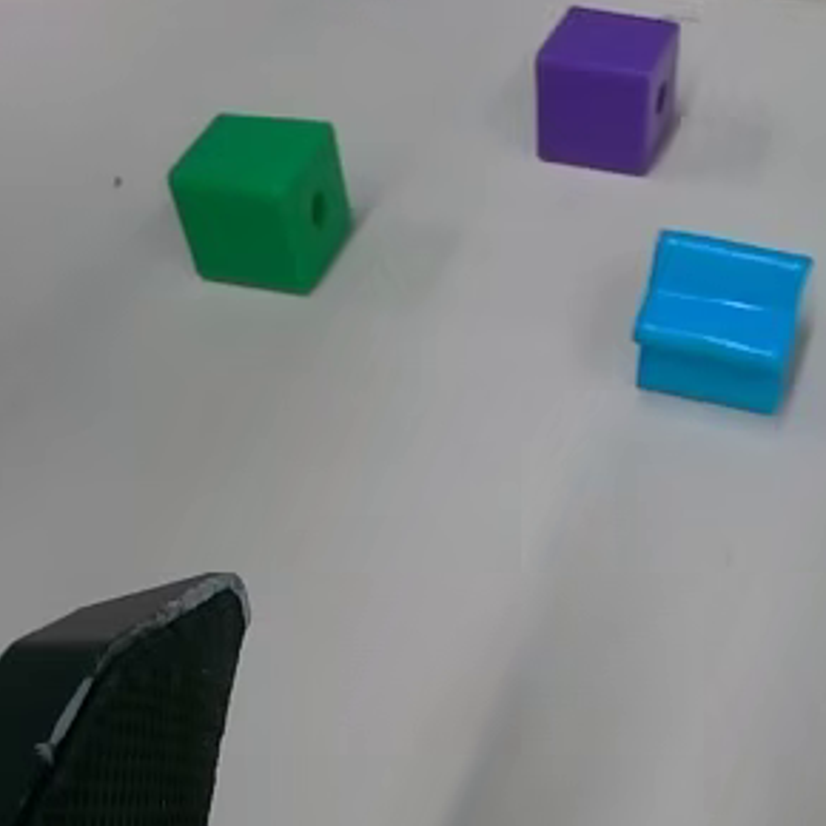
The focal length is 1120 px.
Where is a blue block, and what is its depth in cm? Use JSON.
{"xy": [722, 311], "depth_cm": 21.8}
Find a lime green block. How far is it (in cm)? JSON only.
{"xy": [257, 186], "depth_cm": 24.1}
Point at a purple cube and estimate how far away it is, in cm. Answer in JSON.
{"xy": [608, 69], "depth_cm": 26.9}
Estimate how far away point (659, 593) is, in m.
0.20
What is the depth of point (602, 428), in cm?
22.5
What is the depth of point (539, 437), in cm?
22.4
